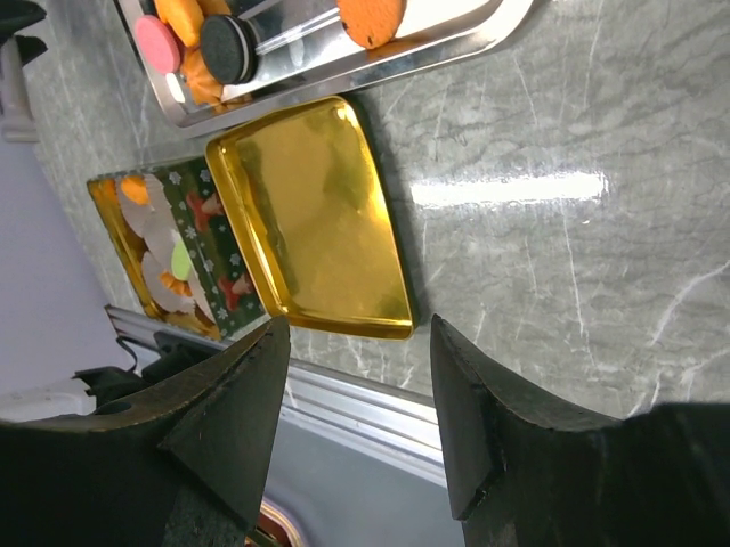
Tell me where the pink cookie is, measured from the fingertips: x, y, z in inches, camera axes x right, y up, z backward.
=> (-6.7, 8.0, -8.2)
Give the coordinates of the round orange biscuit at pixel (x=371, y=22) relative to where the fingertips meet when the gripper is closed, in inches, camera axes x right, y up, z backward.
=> (0.2, 6.1, -3.7)
